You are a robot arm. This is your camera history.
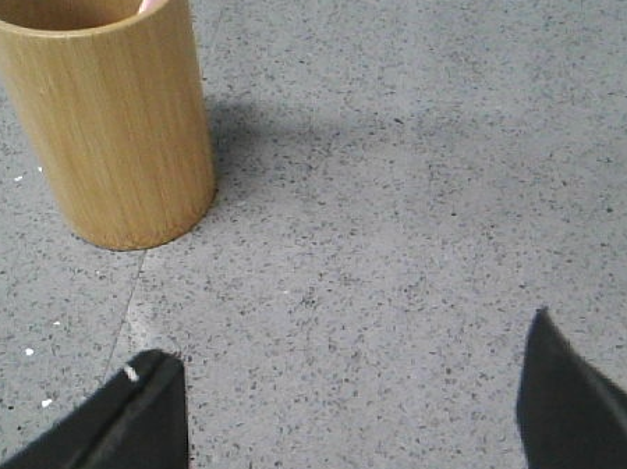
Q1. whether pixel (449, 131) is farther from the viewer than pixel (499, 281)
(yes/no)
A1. Yes.

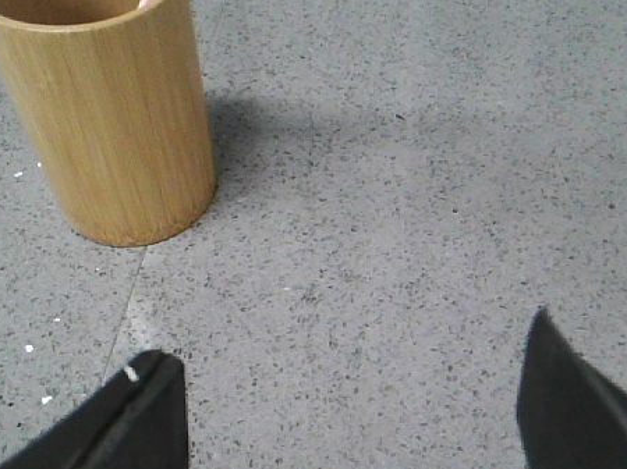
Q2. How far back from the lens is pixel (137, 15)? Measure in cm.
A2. 24.9 centimetres.

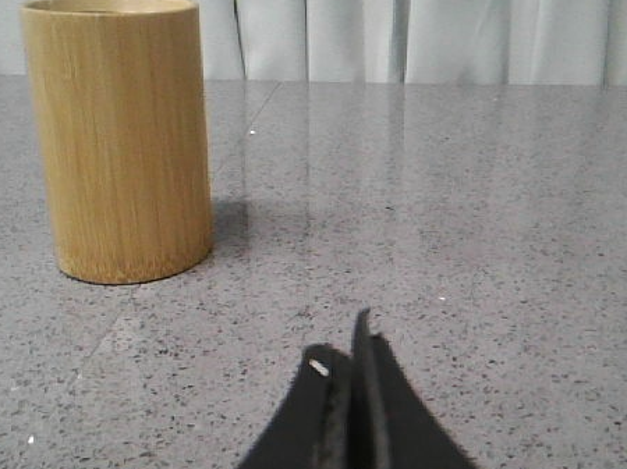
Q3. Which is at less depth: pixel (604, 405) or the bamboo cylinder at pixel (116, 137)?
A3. Pixel (604, 405).

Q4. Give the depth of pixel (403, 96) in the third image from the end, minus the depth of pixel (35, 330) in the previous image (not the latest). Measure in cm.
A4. 9.9 centimetres.

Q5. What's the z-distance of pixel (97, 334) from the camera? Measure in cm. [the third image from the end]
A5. 31.9 centimetres.

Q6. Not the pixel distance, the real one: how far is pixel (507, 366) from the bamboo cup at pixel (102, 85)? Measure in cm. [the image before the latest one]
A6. 20.8 centimetres.

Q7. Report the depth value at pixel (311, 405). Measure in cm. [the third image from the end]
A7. 29.8 centimetres.

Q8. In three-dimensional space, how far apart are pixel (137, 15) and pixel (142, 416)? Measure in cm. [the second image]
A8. 18.9 centimetres.

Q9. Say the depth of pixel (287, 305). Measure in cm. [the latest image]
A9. 32.4 centimetres.

